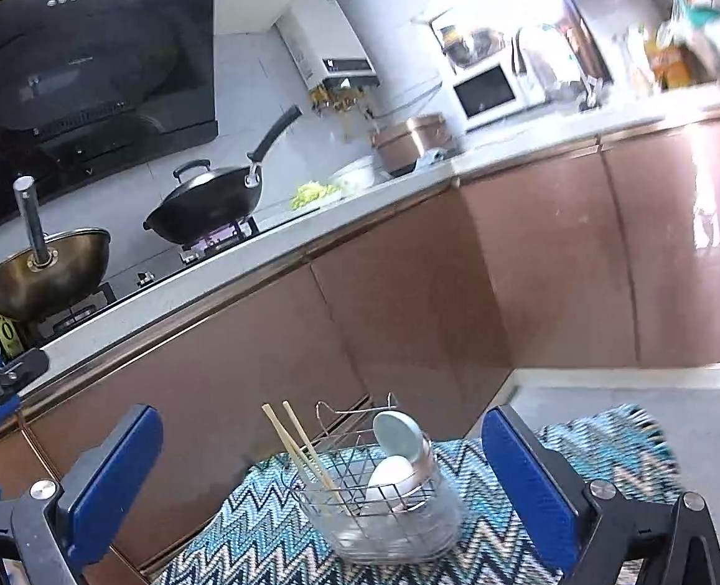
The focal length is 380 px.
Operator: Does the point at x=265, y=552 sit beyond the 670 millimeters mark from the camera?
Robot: no
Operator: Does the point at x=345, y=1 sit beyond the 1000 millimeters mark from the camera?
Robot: yes
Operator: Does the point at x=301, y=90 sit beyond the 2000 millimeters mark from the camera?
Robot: no
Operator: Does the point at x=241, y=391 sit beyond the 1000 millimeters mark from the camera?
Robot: no
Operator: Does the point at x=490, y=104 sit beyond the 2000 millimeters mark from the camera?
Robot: no
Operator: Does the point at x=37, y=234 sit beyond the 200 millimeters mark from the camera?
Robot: yes
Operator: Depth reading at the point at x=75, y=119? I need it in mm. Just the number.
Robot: 694
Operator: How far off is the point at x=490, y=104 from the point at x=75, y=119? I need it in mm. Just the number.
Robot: 1460
